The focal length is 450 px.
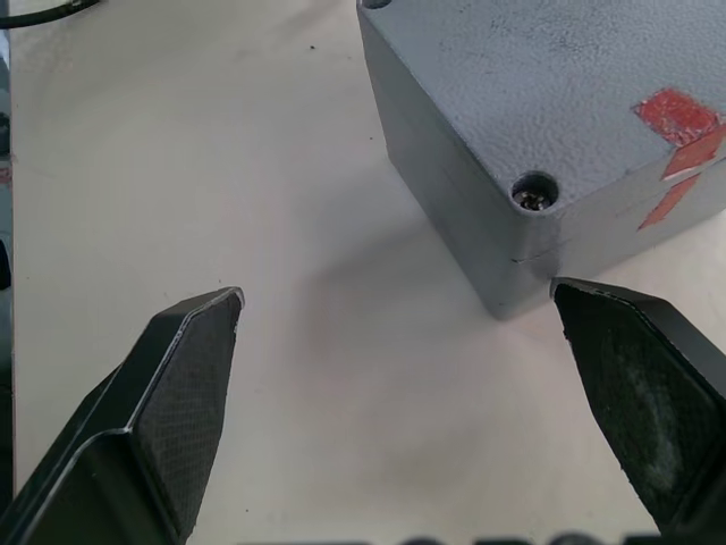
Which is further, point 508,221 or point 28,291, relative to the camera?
point 28,291

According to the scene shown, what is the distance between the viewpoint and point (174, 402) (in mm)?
66

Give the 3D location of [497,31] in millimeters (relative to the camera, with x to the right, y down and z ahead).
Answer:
(30, -52, 96)

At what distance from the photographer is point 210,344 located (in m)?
0.08

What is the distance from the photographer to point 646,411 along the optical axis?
0.229 feet

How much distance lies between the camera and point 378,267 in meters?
0.14

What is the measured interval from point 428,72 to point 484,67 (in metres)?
0.01

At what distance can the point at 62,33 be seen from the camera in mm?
230

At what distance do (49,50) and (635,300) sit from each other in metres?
0.29

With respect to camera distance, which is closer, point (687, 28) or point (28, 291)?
point (687, 28)

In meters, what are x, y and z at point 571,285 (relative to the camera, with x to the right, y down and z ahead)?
(0.043, 0.003, 0.089)

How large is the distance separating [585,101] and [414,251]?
67mm

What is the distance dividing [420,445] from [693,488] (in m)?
0.06

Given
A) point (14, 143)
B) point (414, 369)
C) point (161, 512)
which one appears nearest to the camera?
point (161, 512)

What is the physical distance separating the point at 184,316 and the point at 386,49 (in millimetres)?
75

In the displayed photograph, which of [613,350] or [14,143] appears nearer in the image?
[613,350]

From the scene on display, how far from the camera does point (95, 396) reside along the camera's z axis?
0.203 ft

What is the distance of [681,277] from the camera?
12.2 cm

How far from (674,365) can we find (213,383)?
0.08 metres

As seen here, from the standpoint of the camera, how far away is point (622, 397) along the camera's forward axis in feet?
0.25

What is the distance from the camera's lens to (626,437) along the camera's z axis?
0.247 ft

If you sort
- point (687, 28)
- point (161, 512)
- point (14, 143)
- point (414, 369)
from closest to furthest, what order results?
point (161, 512) → point (687, 28) → point (414, 369) → point (14, 143)

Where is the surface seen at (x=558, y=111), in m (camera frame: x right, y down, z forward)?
(0.038, -0.030, 0.084)
